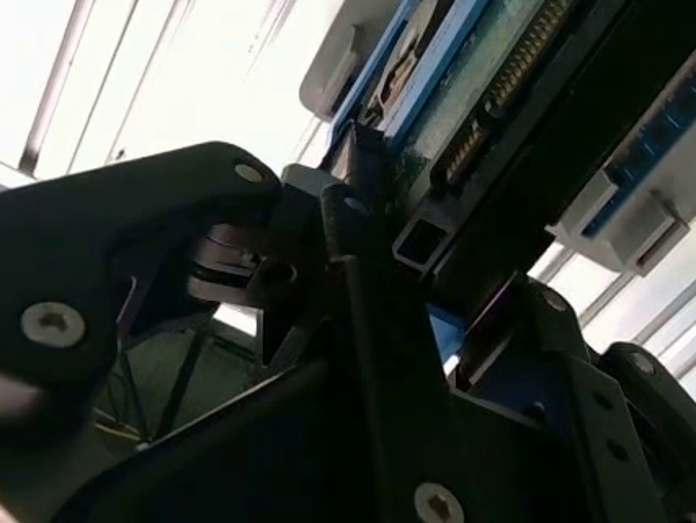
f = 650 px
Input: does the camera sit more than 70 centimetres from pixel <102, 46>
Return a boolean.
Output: false
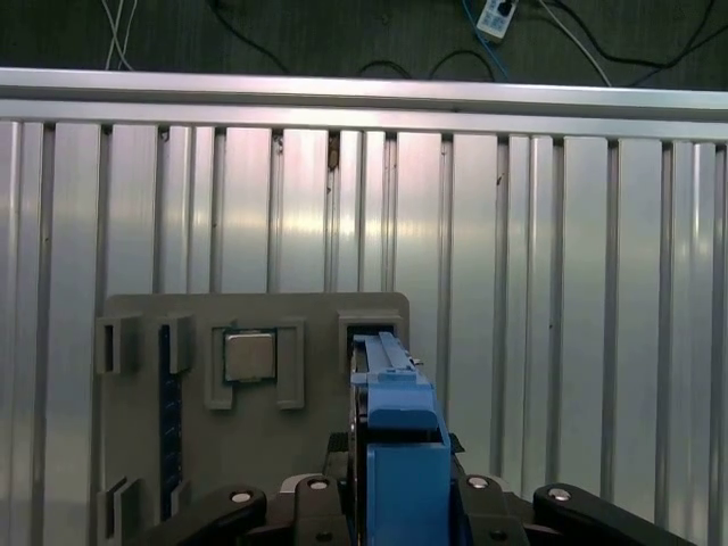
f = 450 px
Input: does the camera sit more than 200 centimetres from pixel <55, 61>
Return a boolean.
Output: false
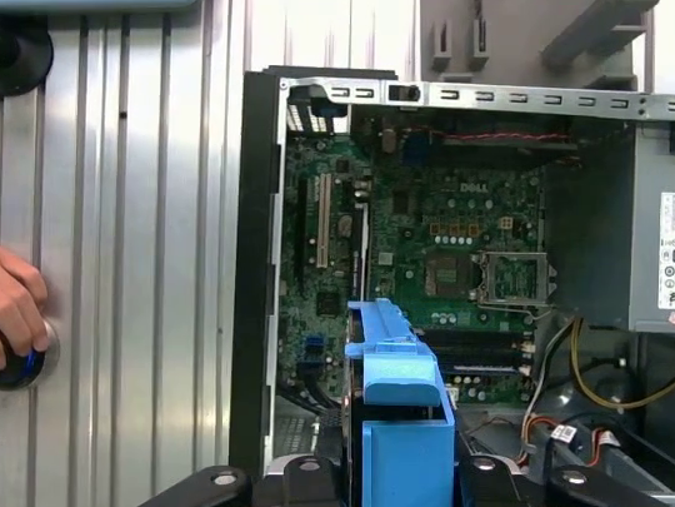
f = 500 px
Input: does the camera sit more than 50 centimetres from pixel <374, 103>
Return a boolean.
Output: false
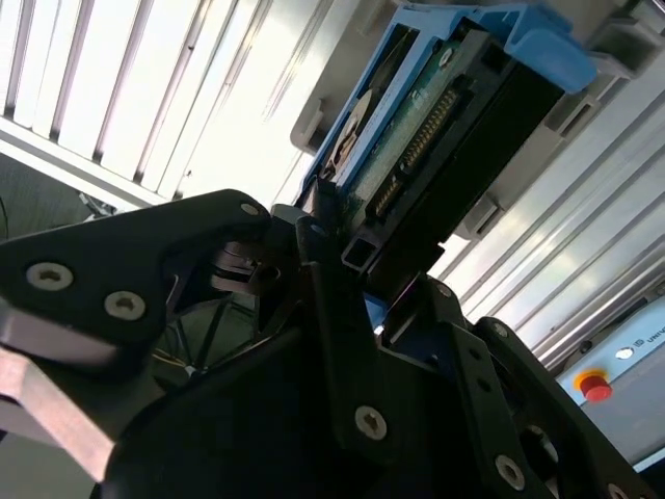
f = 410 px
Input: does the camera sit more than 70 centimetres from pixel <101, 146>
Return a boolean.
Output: false
